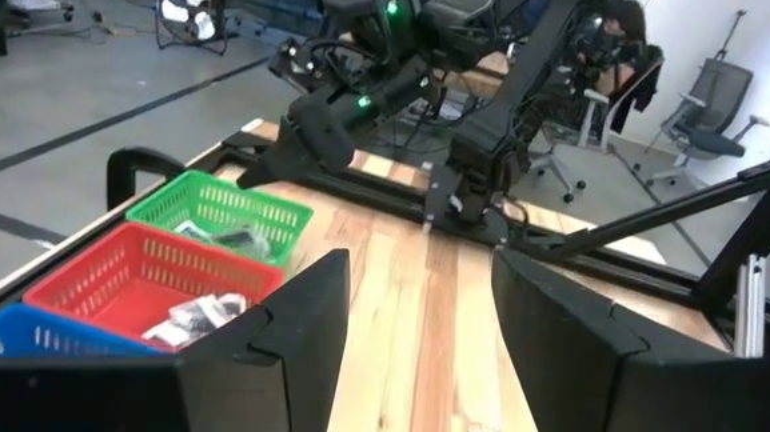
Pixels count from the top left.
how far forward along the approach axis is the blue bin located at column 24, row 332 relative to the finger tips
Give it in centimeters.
14.7 cm
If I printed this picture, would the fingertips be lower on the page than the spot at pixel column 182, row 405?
No
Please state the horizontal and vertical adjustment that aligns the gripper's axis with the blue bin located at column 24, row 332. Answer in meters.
Left by 0.259 m and down by 0.134 m
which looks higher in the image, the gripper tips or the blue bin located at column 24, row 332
The gripper tips
